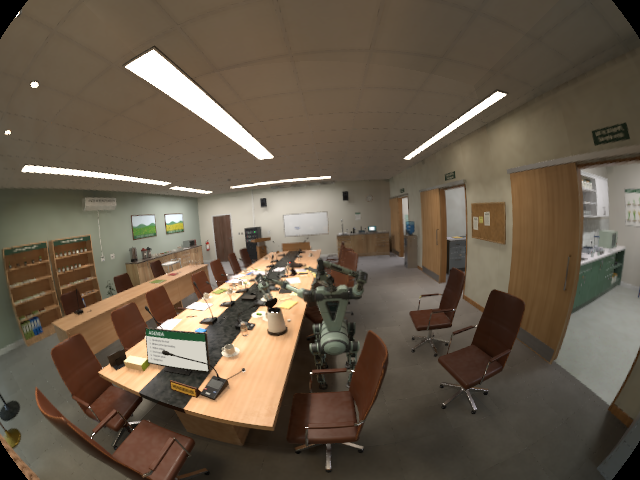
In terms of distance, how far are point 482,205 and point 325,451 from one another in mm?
3773

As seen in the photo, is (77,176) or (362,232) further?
(362,232)

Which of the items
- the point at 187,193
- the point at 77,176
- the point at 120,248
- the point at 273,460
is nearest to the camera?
the point at 273,460

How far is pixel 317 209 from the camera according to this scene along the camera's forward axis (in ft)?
29.594

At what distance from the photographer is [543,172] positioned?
1557mm

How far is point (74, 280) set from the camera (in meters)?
3.000

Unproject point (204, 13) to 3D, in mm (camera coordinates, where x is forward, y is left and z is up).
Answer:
(726, 675, 1323)

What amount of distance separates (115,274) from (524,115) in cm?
892.7

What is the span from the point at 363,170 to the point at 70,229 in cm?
827.5

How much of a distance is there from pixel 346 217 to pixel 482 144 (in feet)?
21.327

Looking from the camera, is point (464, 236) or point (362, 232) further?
point (362, 232)

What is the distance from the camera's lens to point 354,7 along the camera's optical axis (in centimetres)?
84.5

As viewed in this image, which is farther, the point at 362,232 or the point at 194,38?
the point at 362,232

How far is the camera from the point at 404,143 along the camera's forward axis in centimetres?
387.2

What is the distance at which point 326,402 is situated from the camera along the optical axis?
132.0cm

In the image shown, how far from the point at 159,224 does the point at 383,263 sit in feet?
25.744

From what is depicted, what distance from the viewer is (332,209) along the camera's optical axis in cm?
899.1

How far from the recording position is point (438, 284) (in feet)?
15.330

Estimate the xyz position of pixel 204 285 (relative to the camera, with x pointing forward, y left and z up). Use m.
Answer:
(3.518, 1.984, -0.782)

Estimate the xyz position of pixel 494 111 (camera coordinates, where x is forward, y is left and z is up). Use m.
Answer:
(2.016, -2.276, 1.676)

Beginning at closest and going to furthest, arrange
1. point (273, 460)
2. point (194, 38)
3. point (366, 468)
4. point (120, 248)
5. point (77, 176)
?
point (194, 38) → point (366, 468) → point (273, 460) → point (77, 176) → point (120, 248)

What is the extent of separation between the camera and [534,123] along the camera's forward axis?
153.5 centimetres

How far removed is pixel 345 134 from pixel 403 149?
5.372 feet
